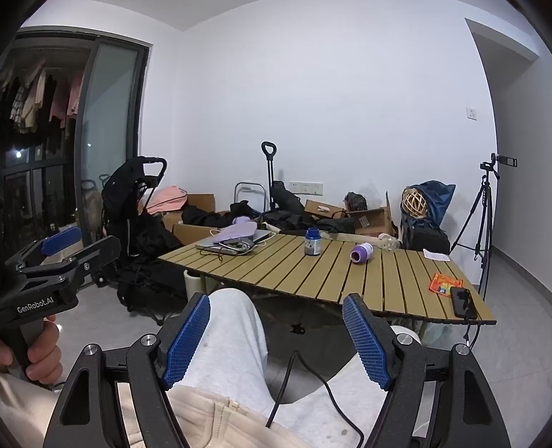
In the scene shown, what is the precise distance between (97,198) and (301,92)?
2147 mm

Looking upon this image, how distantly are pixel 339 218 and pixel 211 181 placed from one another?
1.244 m

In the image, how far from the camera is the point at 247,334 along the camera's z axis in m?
0.390

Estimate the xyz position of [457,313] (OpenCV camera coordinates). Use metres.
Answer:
(0.457, 0.217, 0.380)

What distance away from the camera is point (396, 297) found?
1.677ft

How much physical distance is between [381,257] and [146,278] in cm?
114.2

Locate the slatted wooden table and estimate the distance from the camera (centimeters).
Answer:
[352, 279], 63.2 centimeters

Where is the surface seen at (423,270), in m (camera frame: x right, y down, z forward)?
(0.538, 0.160, 0.665)

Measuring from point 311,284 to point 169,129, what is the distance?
2.148 metres

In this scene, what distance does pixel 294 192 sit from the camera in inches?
64.81

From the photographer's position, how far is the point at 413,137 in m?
1.211

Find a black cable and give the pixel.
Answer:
(311,371)

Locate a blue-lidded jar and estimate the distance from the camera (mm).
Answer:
(312, 242), 813 mm

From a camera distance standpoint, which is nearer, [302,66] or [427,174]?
[427,174]

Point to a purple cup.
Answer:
[362,251]

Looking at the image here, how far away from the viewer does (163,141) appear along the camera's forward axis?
6.330ft

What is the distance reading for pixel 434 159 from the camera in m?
1.176

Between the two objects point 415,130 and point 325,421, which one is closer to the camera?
point 325,421

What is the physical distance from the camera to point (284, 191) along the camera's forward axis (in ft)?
4.814

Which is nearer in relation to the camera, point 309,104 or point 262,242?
point 262,242

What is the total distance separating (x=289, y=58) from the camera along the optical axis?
1419 millimetres
